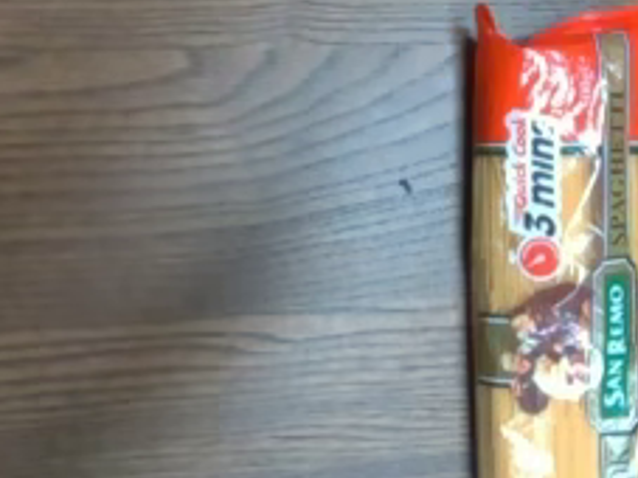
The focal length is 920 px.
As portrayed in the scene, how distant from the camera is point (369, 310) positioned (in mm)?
434

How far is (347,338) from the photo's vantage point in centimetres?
43.4

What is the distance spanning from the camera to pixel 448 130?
434 millimetres

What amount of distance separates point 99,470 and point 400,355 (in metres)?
0.143

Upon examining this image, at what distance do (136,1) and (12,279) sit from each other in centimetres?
13.6

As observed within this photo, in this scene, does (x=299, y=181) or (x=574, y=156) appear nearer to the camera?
(x=574, y=156)

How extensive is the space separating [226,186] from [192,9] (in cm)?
8.4

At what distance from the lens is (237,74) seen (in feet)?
1.393

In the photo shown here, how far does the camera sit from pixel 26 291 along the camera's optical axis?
0.421 metres

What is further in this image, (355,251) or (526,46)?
(355,251)

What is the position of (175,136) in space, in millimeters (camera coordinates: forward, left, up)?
(423, 65, 48)

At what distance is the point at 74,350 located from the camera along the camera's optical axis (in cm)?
42.4

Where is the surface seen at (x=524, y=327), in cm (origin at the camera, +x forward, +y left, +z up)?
(40.8, -9.2, -3.9)

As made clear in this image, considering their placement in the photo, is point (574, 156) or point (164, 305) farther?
point (164, 305)

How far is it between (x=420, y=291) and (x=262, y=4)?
0.506 ft

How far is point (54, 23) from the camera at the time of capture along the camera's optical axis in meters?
0.417

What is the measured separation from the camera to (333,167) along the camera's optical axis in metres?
0.430

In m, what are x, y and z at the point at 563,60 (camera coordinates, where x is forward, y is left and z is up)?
(0.399, -0.110, 0.080)

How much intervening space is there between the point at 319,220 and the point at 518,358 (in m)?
0.110

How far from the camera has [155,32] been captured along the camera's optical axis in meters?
0.421

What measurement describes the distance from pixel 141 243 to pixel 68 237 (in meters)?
0.032
